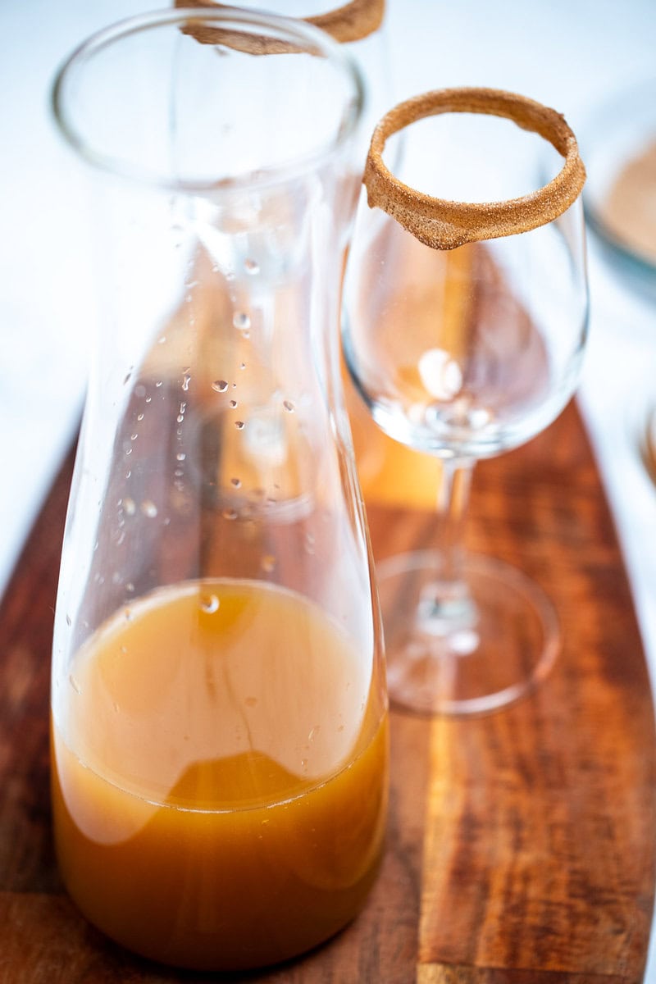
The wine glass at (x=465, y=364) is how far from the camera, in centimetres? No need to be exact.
Depth: 57 cm.

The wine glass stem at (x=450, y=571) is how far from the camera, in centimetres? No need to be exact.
Depth: 65 cm.

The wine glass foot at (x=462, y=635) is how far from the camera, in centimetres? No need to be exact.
Depth: 66 cm.

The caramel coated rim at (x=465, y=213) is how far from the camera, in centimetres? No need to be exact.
Depth: 47 cm.

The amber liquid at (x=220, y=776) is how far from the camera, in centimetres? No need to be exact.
Depth: 48 cm.

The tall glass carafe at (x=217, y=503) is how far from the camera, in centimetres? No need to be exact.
Depth: 49 cm.

